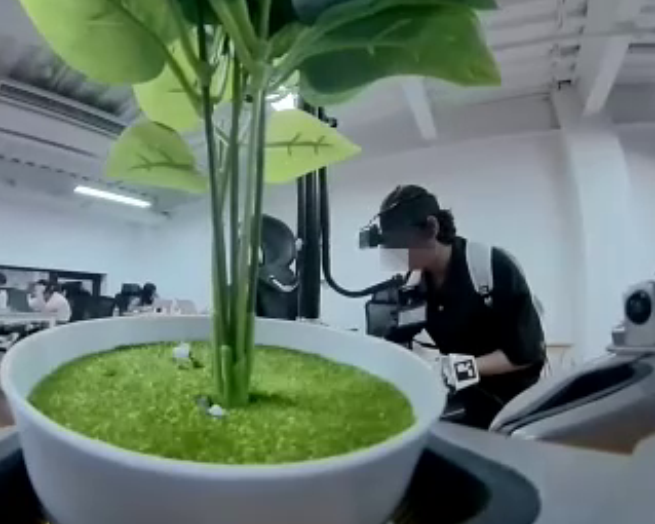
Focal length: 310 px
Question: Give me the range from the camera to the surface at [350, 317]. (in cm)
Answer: About 363.9 centimetres.

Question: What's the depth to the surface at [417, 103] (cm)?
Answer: Its depth is about 280.7 centimetres.

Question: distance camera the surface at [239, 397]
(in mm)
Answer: Looks like 111 millimetres.

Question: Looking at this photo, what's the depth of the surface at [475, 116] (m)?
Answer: The camera is 3.361 metres from the surface at [475, 116].

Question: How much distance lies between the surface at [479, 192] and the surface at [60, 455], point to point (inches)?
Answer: Roughly 148.9 inches in a straight line.

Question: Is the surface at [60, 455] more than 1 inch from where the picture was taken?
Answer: Yep.

